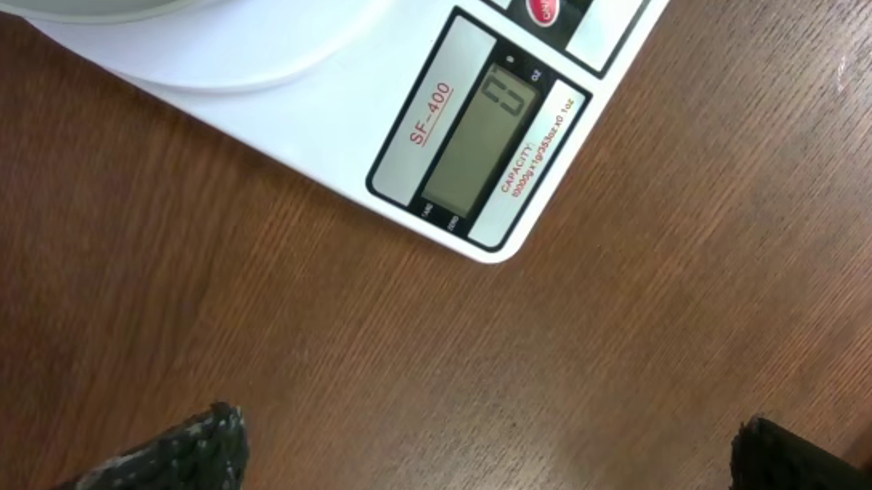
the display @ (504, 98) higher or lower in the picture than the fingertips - higher
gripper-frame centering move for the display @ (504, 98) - right 0.2 cm and up 4.3 cm
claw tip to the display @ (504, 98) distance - 12.3 cm
